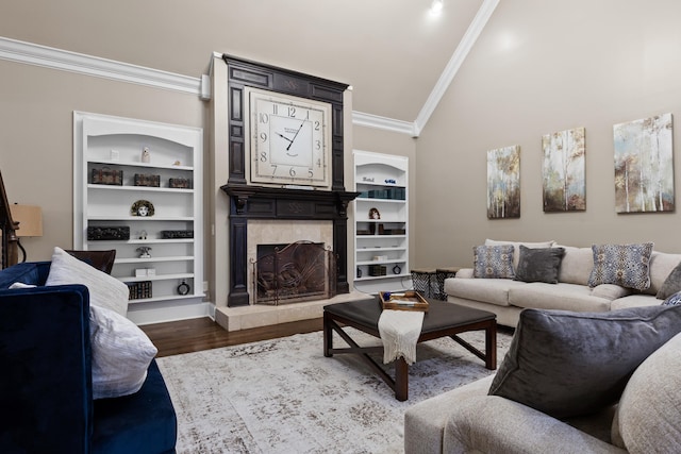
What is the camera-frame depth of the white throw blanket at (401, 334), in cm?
231.2
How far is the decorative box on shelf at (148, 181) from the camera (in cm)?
434.0
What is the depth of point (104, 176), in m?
4.14
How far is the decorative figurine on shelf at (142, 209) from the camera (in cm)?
439.8
